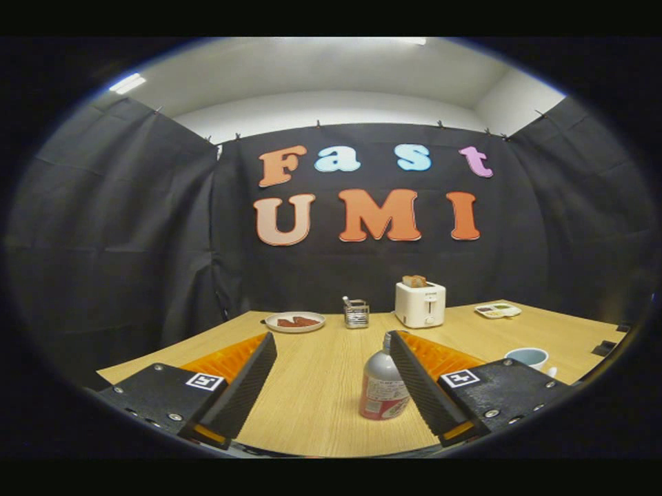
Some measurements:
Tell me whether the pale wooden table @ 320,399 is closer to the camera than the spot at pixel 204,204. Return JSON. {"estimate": true}
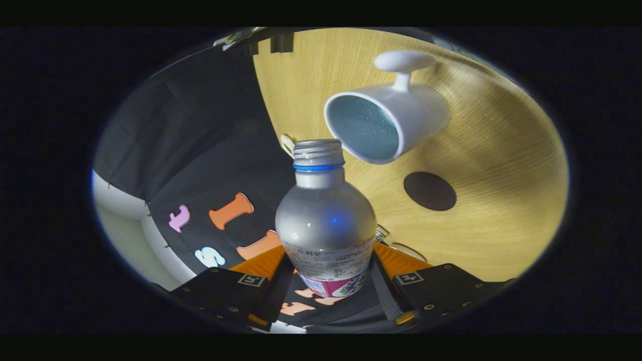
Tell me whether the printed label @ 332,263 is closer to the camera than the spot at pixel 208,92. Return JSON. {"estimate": true}
